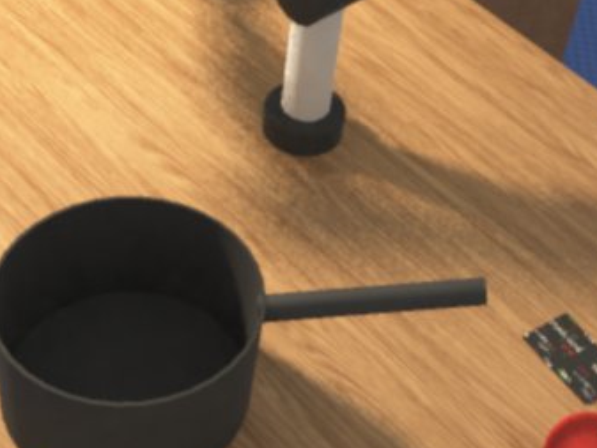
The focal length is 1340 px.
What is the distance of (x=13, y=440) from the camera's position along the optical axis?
1.051 meters

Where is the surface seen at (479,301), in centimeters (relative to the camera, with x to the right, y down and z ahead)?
(13.6, 5.9, 101.1)

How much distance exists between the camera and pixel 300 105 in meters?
1.264

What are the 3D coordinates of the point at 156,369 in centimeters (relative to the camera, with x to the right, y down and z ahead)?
(-11.3, 11.6, 110.6)

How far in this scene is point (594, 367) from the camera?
114.9 centimetres

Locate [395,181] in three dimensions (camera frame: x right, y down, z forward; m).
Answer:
(0.093, -0.040, 1.283)

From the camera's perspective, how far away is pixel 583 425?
1026 millimetres

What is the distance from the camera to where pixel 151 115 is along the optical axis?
4.305ft

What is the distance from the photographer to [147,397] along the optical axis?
108.6 centimetres

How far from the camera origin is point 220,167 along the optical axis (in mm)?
1274

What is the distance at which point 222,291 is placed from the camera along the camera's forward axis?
111.3 centimetres

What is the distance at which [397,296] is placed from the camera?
3.320 feet
